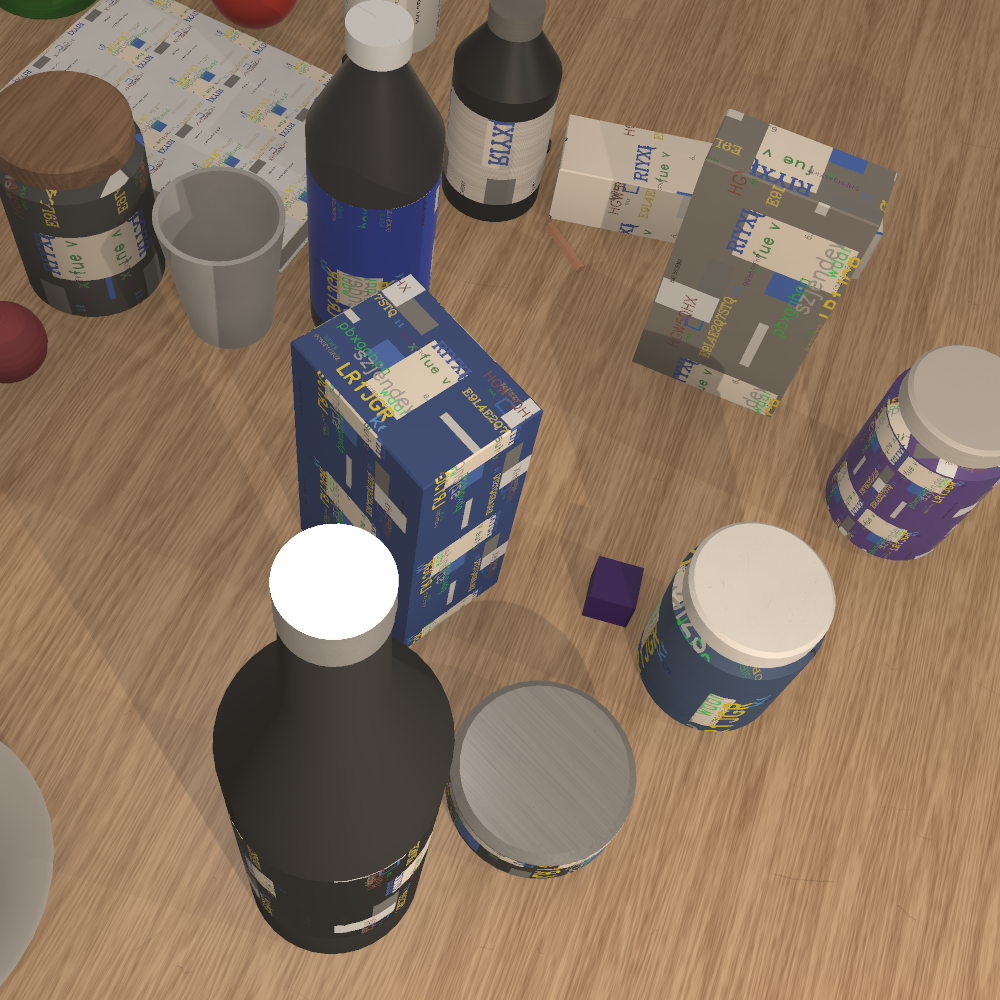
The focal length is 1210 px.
Input: Give me the depth of the cup at pixel 223,231. [centimeters]
Output: Around 66 cm
Input: Can you tell me whether the point at 418,1 or the point at 753,808 is closer to the camera?
Output: The point at 753,808
Input: Guess how far the can at pixel 540,779 is from the lens. [centimeters]
Output: Around 54 cm
Input: Could you estimate how far the jar at pixel 735,626 is from the camera? [centimeters]
Output: Around 52 cm
Input: Does the point at 72,845 fall at a range of less than 35 cm from the camera?
Output: No
Input: Order the point at 678,603 and the point at 706,378 by distance to the camera: which is closest?
Output: The point at 678,603
Input: I want to know how far the cup at pixel 223,231 is from the can at pixel 540,779. [centimeters]
Output: Around 34 cm
